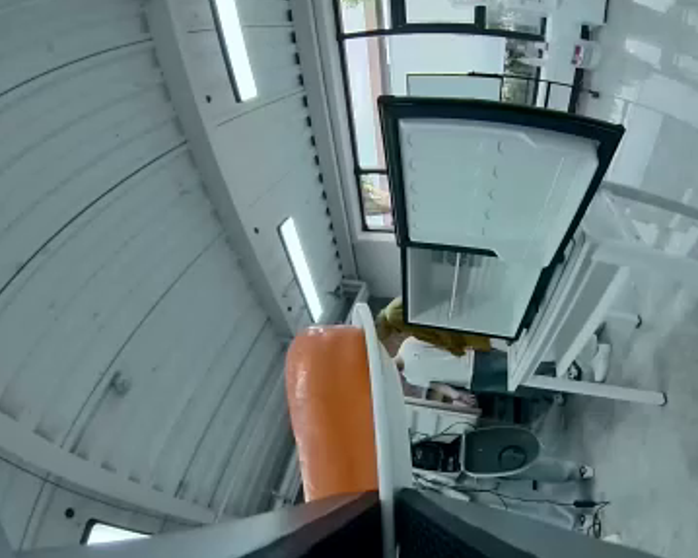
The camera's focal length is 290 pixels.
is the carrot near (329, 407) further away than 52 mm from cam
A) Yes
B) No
A
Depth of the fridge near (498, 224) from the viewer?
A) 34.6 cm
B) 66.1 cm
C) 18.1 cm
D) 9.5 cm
B
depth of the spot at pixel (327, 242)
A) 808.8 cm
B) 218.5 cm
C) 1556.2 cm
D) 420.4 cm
D
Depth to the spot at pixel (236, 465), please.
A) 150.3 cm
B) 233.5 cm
B
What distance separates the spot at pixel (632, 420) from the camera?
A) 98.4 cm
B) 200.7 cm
A
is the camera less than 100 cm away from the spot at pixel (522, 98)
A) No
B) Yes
A
